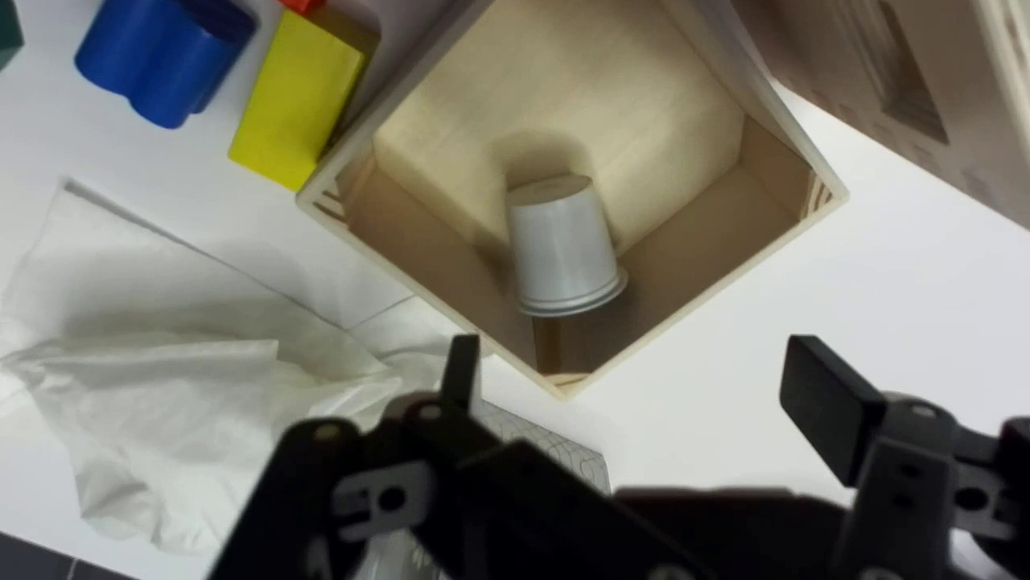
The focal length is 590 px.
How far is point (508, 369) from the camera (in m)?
0.315
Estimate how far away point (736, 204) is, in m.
0.240
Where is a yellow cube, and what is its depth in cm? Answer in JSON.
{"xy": [319, 51], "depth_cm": 19.1}
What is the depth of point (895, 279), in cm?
29.9
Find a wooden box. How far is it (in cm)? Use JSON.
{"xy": [606, 89], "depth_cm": 23.1}
